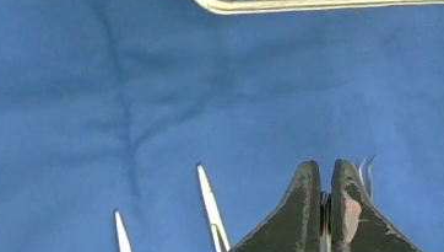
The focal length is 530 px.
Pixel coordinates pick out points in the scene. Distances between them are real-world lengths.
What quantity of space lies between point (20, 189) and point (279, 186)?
0.556 feet

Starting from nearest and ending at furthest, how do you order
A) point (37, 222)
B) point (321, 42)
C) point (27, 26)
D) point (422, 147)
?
point (27, 26), point (37, 222), point (321, 42), point (422, 147)

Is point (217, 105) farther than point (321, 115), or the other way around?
point (321, 115)

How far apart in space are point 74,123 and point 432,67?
30.3 centimetres

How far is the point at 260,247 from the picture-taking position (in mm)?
88

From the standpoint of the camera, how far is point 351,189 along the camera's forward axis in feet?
0.373

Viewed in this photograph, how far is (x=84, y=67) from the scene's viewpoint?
0.313 metres

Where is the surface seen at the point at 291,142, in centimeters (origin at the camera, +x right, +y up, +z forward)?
(5.2, -1.2, 39.1)

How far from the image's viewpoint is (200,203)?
14.38 inches

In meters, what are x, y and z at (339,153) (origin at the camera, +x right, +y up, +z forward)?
(0.094, -0.022, 0.415)

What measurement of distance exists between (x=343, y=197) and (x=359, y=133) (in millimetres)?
326

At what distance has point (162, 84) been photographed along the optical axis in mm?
336

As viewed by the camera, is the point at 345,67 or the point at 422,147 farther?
the point at 422,147

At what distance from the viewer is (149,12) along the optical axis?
0.324 metres

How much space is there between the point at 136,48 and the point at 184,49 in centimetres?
3.0

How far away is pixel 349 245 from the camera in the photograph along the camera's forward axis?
0.279ft

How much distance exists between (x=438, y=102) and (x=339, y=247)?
1.384ft

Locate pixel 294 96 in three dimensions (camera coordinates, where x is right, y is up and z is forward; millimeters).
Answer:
(54, 21, 385)

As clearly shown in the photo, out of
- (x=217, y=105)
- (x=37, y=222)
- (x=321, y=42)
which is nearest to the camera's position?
(x=37, y=222)

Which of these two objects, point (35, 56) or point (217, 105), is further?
point (217, 105)

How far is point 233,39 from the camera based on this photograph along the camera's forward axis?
0.353 metres

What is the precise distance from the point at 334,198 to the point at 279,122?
0.273 m

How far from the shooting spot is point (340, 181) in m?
0.123
